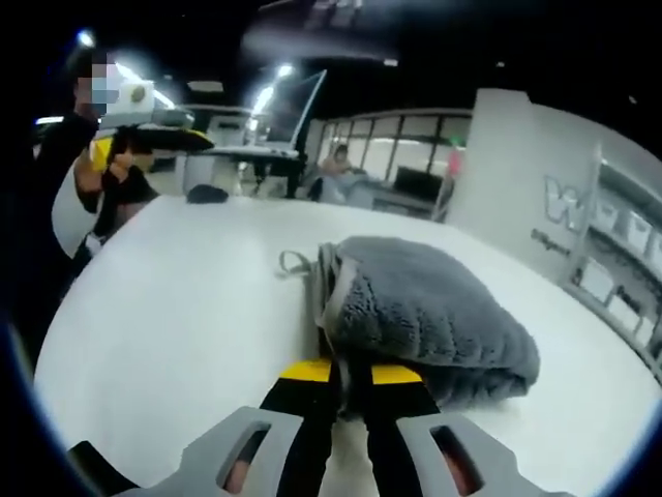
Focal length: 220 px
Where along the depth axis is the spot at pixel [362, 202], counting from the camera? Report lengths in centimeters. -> ~223.8 centimeters
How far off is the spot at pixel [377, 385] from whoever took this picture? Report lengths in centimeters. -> ~7.6 centimeters
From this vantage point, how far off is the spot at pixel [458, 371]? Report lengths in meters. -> ~0.097 meters
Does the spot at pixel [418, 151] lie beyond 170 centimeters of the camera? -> yes
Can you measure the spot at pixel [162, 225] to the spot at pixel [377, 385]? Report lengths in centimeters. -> ~36.2 centimeters
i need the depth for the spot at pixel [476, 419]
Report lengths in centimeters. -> ~10.3 centimeters
